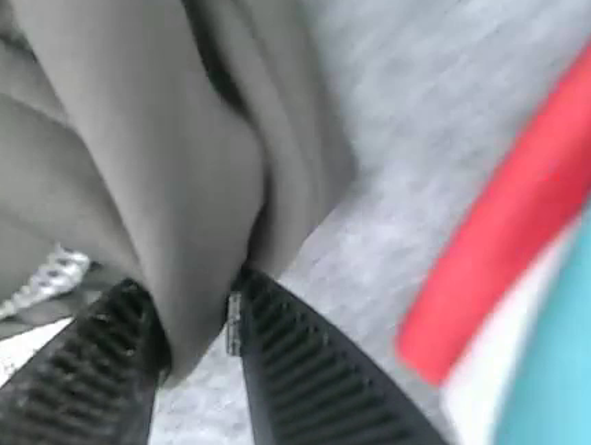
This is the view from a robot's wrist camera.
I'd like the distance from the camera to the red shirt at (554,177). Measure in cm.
Roughly 16 cm from the viewpoint.

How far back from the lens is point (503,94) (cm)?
Roughly 17 cm from the viewpoint.

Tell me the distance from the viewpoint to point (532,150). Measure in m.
The depth is 0.16 m.

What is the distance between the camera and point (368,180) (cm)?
Roughly 18 cm from the viewpoint.

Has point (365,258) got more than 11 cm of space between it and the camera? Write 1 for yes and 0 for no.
1

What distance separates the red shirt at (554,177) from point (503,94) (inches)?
Just about 1 in.

